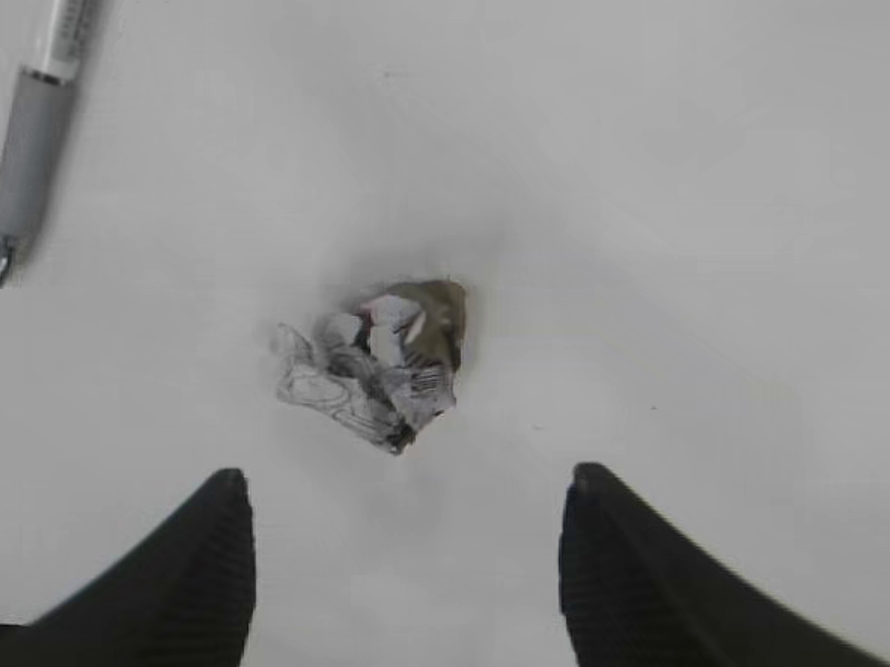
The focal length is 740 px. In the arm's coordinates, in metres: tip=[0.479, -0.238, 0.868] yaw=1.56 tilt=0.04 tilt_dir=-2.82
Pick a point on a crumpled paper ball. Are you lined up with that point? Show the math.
Crumpled paper ball: at (371, 359)
Where the gripper would land: (401, 331)
Error right in the image ≈ -0.008 m
Error up in the image ≈ -0.006 m
Image right, in the arm's axes = (cos(yaw), sin(yaw)) = (cos(1.56), sin(1.56)) = (0.011, 1.000)
Image up, in the arm's axes = (-sin(yaw), cos(yaw)) = (-1.000, 0.011)
Move = error right × image right + error up × image up = -0.008 × (0.011, 1.000) + (-0.006) × (-1.000, 0.011) = (0.006, -0.008) m
New position = tip + move = (0.479, -0.238) + (0.006, -0.008) = (0.485, -0.246) m
Distance to move = √(0.006² + (-0.008)²) = 0.010 m
Lined up (within 0.02 m)? 0.010 < 0.02, so yes
